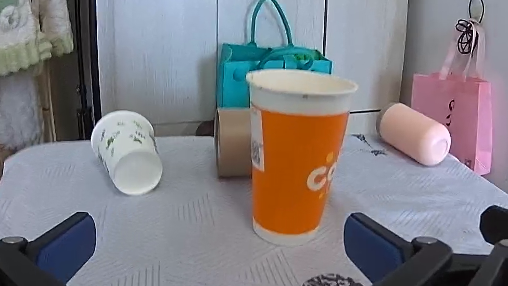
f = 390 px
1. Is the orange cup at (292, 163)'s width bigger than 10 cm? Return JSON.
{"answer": false}
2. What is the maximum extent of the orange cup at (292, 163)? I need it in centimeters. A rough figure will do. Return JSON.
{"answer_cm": 14}
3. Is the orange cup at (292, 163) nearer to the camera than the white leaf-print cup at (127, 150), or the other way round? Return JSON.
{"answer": "orange cup"}
